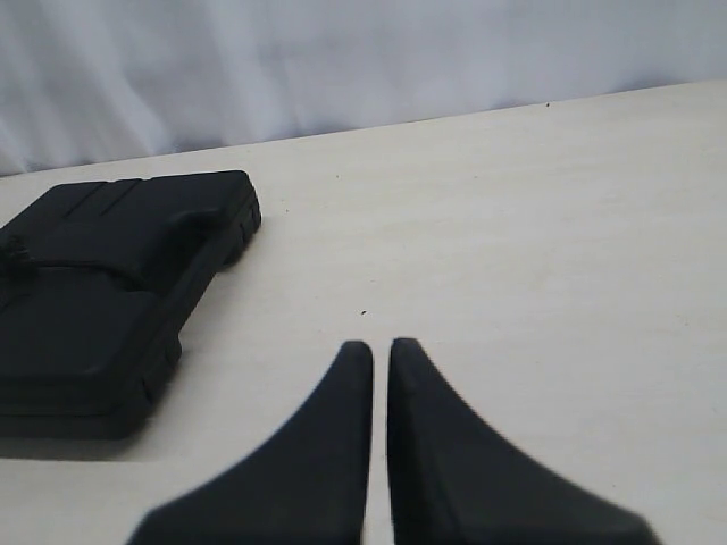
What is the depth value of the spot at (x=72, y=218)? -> The depth is 464 mm.
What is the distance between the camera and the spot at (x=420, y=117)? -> Depth: 695 mm.
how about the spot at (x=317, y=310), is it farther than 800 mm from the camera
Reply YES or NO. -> NO
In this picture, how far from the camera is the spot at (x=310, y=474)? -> 66 mm.
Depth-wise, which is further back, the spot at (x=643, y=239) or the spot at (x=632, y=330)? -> The spot at (x=643, y=239), by depth.
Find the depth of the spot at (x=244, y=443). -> Approximately 344 mm.
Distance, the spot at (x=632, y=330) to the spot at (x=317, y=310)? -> Estimated: 220 mm.
